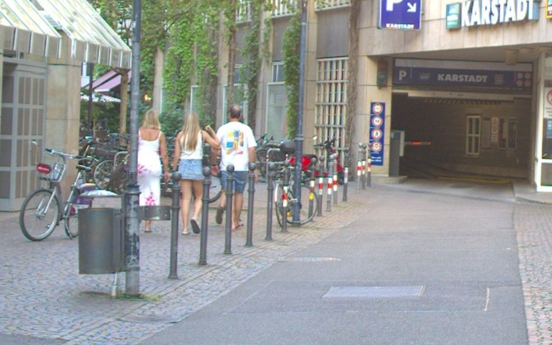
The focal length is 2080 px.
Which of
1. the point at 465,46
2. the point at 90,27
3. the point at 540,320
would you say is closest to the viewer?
the point at 540,320

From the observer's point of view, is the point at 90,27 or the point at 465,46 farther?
the point at 465,46

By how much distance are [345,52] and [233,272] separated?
36.3 meters

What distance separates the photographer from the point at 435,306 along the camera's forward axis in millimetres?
17268

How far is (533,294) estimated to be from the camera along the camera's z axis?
18686mm

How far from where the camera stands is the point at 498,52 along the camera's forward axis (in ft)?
162

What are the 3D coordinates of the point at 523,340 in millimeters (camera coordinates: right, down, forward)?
(1745, 1174, 14653)

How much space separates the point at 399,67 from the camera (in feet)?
175

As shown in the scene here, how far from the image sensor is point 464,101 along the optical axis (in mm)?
62411

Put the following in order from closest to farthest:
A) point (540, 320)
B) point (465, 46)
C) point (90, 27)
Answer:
point (540, 320) → point (90, 27) → point (465, 46)

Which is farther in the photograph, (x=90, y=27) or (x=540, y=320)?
(x=90, y=27)

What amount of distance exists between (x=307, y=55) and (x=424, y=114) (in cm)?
814

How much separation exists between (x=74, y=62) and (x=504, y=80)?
20784 millimetres

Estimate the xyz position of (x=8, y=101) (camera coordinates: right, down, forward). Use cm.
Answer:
(-377, -100, 2944)

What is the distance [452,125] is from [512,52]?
14003 millimetres

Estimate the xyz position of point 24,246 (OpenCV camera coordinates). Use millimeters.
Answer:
(-2931, 860, 24424)

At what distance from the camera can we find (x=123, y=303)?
1796cm

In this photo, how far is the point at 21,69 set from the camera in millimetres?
30141

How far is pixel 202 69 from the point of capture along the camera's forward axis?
2894 inches

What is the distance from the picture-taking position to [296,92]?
205 ft

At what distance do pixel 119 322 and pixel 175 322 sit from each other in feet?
1.77

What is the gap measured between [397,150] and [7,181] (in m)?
24.8
